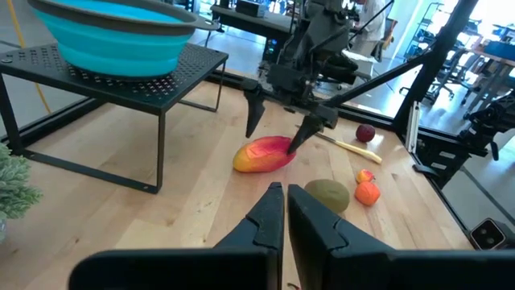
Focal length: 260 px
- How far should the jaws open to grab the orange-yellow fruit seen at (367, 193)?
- 0.037 m
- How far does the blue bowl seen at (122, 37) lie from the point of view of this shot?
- 0.272 m
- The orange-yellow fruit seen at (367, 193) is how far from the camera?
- 0.445 m
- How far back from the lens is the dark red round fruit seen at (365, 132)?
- 0.658 m
